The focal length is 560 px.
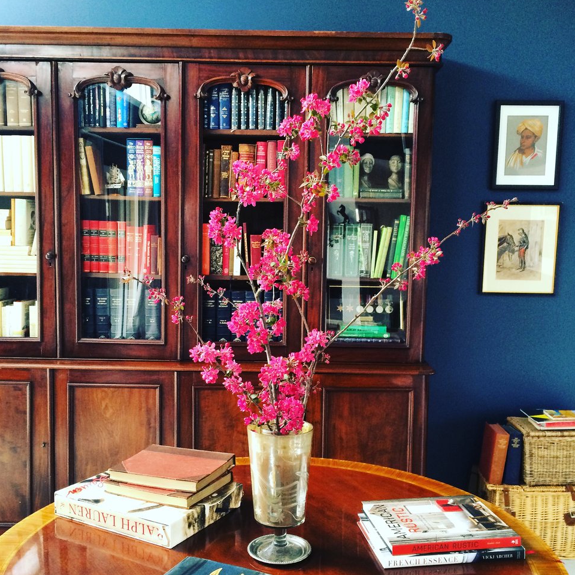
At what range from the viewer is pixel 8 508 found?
2.41 m

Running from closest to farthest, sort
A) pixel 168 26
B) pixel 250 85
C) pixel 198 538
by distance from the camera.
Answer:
pixel 198 538 → pixel 250 85 → pixel 168 26

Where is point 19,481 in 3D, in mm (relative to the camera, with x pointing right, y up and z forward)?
(-1160, -841, 2402)

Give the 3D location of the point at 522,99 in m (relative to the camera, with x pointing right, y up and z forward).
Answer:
(1.15, 0.92, 2.73)

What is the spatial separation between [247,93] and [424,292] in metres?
1.13

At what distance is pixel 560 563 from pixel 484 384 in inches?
71.9

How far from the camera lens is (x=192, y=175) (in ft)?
7.78

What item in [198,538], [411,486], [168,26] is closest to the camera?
[198,538]

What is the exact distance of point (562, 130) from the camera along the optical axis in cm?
273

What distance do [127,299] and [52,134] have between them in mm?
766

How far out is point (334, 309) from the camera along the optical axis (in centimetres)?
244

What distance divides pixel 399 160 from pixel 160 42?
3.64 feet

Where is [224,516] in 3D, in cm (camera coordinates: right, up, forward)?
(-14, -50, 122)

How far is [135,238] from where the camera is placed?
2454mm

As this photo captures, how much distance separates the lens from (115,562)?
1028 millimetres

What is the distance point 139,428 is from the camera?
2.39m

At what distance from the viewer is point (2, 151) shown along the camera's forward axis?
2.43m

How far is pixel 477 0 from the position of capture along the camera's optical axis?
270 cm

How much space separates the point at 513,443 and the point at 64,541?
6.70ft

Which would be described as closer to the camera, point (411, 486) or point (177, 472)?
point (177, 472)

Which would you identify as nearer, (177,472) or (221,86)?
(177,472)

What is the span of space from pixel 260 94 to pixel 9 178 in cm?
115

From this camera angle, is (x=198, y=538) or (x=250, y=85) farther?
(x=250, y=85)
